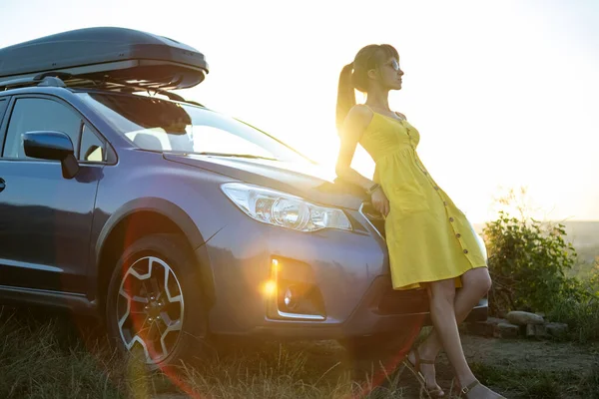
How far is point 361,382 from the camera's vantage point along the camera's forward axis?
3.76 meters

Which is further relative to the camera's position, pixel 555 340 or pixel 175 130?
pixel 555 340

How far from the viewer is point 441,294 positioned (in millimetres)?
3633

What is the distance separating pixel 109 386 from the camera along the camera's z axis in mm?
3215

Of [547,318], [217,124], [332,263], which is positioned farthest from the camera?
[547,318]

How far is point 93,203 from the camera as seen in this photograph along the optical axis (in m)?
4.02

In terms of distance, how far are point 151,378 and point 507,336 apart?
3255 mm

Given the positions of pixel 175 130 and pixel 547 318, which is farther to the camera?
pixel 547 318

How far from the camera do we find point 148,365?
361 centimetres

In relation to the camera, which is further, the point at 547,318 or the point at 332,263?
the point at 547,318

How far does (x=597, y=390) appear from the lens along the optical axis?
344 centimetres

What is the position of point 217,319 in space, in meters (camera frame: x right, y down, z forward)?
(-0.40, 0.58, 3.43)

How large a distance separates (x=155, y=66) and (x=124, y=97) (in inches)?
15.1

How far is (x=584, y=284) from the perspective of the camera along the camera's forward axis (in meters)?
7.07

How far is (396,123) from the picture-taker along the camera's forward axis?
395 centimetres

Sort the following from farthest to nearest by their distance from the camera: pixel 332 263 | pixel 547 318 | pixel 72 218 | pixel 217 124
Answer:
1. pixel 547 318
2. pixel 217 124
3. pixel 72 218
4. pixel 332 263

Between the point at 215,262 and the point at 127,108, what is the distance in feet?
5.05

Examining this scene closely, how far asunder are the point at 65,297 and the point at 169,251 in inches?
38.6

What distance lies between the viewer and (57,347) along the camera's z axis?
3.97 m

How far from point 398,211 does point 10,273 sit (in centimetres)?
252

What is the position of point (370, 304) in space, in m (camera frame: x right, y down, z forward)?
(0.34, 0.51, 3.40)

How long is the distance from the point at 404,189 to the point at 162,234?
1306 millimetres

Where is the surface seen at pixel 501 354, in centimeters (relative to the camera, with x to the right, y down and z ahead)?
(140, 108, 490)
